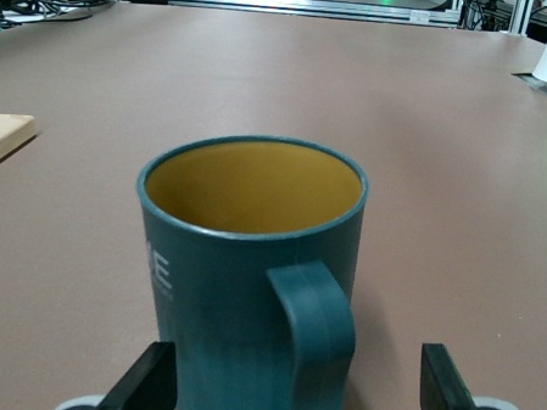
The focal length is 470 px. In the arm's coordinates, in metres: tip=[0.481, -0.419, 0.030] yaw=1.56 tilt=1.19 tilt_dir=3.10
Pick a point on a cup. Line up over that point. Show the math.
Cup: pixel (239, 282)
Where the gripper would land: (299, 356)
Offset right in the picture: about -0.019 m
Offset up in the picture: about -0.007 m, ignoring height (the point only appears above the landing spot because of the viewpoint)
Picture right, in the arm's axes = (cos(yaw), sin(yaw)) = (cos(1.56), sin(1.56)) = (0.011, 1.000)
Picture up, in the arm's axes = (-sin(yaw), cos(yaw)) = (-1.000, 0.011)
Move = offset right * picture right + offset up * picture up = -0.019 * (0.011, 1.000) + (-0.007) * (-1.000, 0.011) = (0.007, -0.019) m
New position = tip + move = (0.481, -0.419) + (0.007, -0.019) = (0.488, -0.438) m
Distance to move = sqrt(0.007^2 + (-0.019)^2) = 0.02025 m
Lined up already (within 0.02 m)? 0.02025 >= 0.02, so no
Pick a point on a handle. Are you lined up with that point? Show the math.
Handle: pixel (316, 348)
Where the gripper would land: (299, 356)
Offset right in the picture: about 0.004 m
Offset up in the picture: about -0.025 m
Picture right, in the arm's axes = (cos(yaw), sin(yaw)) = (cos(1.56), sin(1.56)) = (0.011, 1.000)
Picture up, in the arm's axes = (-sin(yaw), cos(yaw)) = (-1.000, 0.011)
Move = offset right * picture right + offset up * picture up = 0.004 * (0.011, 1.000) + (-0.025) * (-1.000, 0.011) = (0.025, 0.004) m
New position = tip + move = (0.481, -0.419) + (0.025, 0.004) = (0.506, -0.415) m
Distance to move = sqrt(0.025^2 + 0.004^2) = 0.025 m
Lined up (within 0.02 m)? 0.025 >= 0.02, so no
